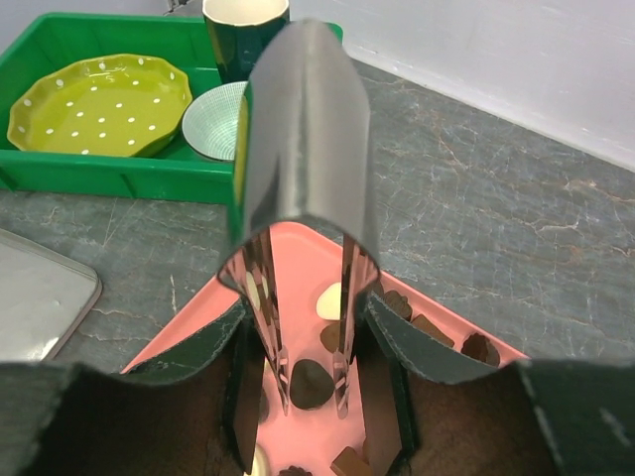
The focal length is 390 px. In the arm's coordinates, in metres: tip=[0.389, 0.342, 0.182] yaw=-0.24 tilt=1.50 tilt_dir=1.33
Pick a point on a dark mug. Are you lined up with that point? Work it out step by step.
Dark mug: at (241, 25)
Where the gripper would land, going straight down: (312, 392)
Gap right in the image ≈ -0.063 m
Gap up in the image ≈ 0.292 m
Image right, in the arm's axes = (cos(yaw), sin(yaw)) = (cos(-0.24), sin(-0.24)) = (0.971, -0.238)
Image up, in the arm's axes = (-sin(yaw), cos(yaw)) = (0.238, 0.971)
Move = gap right · image right + gap up · image up = -0.063 · (0.971, -0.238) + 0.292 · (0.238, 0.971) = (0.008, 0.299) m
Goal = tip + move = (0.389, 0.342) + (0.008, 0.299) = (0.397, 0.641) m
Length of the move = √(0.008² + 0.299²) = 0.299 m
Lined up (within 0.02 m)? 0.299 ≥ 0.02, so no
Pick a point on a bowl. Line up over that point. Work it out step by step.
Bowl: at (210, 119)
Where the gripper would land, going straight down: (312, 392)
Gap right in the image ≈ -0.101 m
Gap up in the image ≈ 0.254 m
Image right, in the arm's axes = (cos(yaw), sin(yaw)) = (cos(-0.24), sin(-0.24)) = (0.971, -0.238)
Image up, in the arm's axes = (-sin(yaw), cos(yaw)) = (0.238, 0.971)
Move = gap right · image right + gap up · image up = -0.101 · (0.971, -0.238) + 0.254 · (0.238, 0.971) = (-0.038, 0.271) m
Goal = tip + move = (0.389, 0.342) + (-0.038, 0.271) = (0.351, 0.613) m
Length of the move = √((-0.038)² + 0.271²) = 0.274 m
Lined up before moving (within 0.02 m)? 0.274 ≥ 0.02, so no
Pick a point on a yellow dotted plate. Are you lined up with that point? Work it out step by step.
Yellow dotted plate: at (117, 104)
Where the gripper would land, going straight down: (312, 392)
Gap right in the image ≈ -0.227 m
Gap up in the image ≈ 0.322 m
Image right, in the arm's axes = (cos(yaw), sin(yaw)) = (cos(-0.24), sin(-0.24)) = (0.971, -0.238)
Image up, in the arm's axes = (-sin(yaw), cos(yaw)) = (0.238, 0.971)
Move = gap right · image right + gap up · image up = -0.227 · (0.971, -0.238) + 0.322 · (0.238, 0.971) = (-0.144, 0.367) m
Goal = tip + move = (0.389, 0.342) + (-0.144, 0.367) = (0.245, 0.709) m
Length of the move = √((-0.144)² + 0.367²) = 0.394 m
Lined up (within 0.02 m)? 0.394 ≥ 0.02, so no
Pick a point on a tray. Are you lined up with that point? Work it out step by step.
Tray: at (308, 257)
Where the gripper would land, going straight down: (312, 392)
Gap right in the image ≈ -0.003 m
Gap up in the image ≈ 0.118 m
Image right, in the arm's axes = (cos(yaw), sin(yaw)) = (cos(-0.24), sin(-0.24)) = (0.971, -0.238)
Image up, in the arm's axes = (-sin(yaw), cos(yaw)) = (0.238, 0.971)
Move = gap right · image right + gap up · image up = -0.003 · (0.971, -0.238) + 0.118 · (0.238, 0.971) = (0.025, 0.115) m
Goal = tip + move = (0.389, 0.342) + (0.025, 0.115) = (0.414, 0.457) m
Length of the move = √(0.025² + 0.115²) = 0.118 m
Lined up (within 0.02 m)? 0.118 ≥ 0.02, so no
